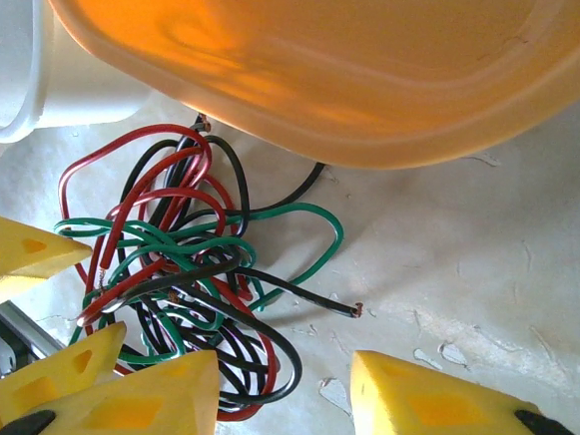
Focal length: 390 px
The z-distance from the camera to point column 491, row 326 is 5.2 in.
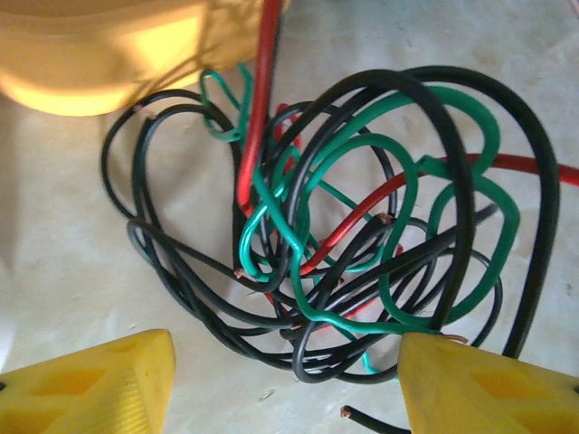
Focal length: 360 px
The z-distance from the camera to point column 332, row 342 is 6.3 in.
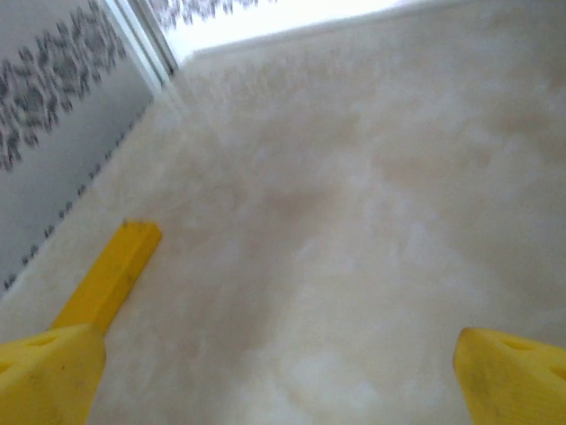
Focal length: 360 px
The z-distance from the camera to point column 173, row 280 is 8.7 in.
